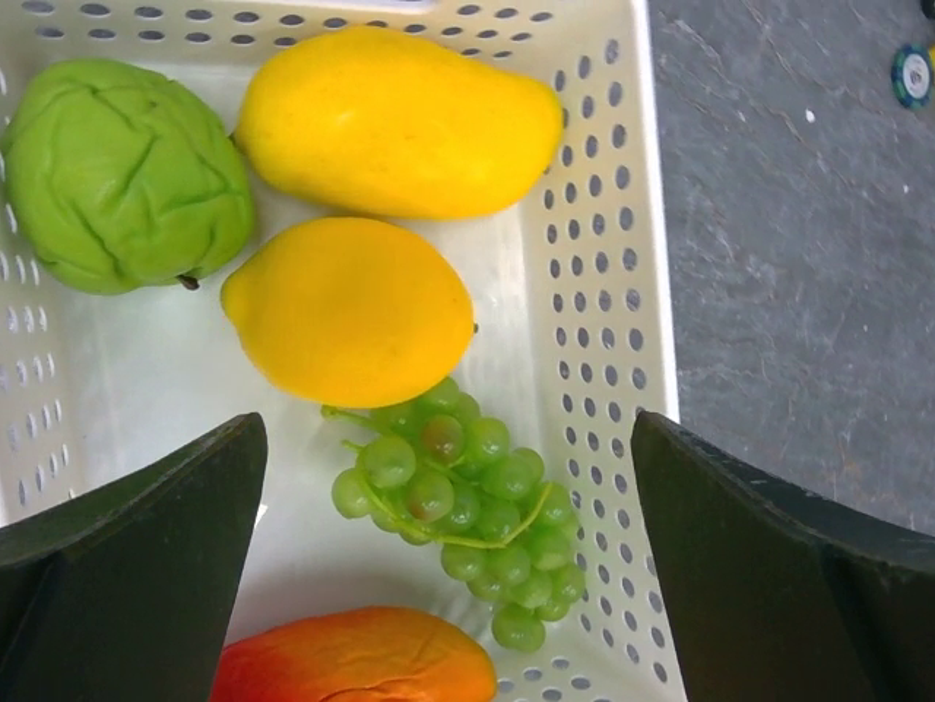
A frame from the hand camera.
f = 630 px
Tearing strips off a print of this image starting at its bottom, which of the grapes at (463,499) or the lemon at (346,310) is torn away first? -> The grapes
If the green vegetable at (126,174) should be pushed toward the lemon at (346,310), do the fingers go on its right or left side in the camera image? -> Left
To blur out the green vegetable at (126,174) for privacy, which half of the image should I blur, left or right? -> Left
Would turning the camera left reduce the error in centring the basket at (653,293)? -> No
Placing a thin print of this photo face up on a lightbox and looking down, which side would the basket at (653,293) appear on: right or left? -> Right
